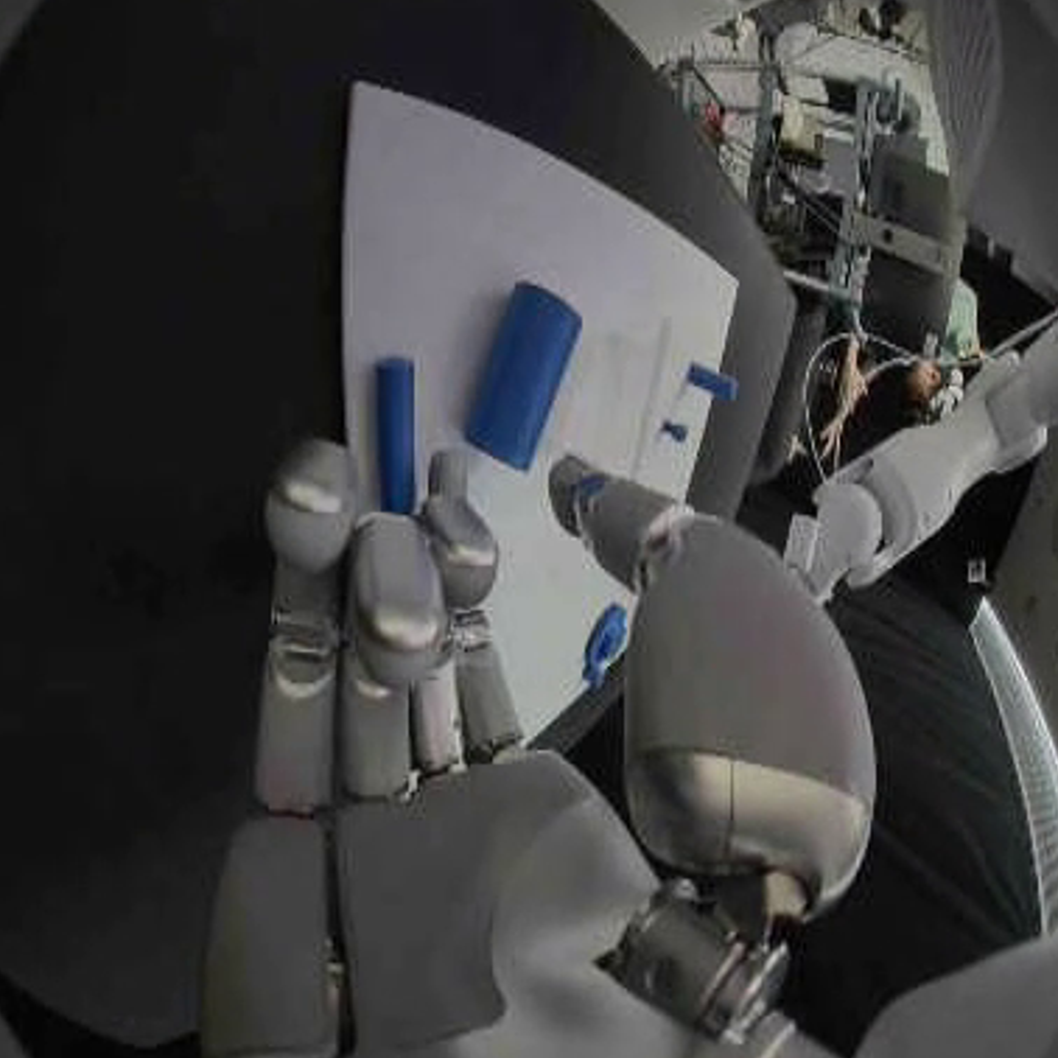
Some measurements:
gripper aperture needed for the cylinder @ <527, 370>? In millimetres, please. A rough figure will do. 33 mm.
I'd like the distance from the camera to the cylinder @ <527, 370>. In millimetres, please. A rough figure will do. 149 mm.
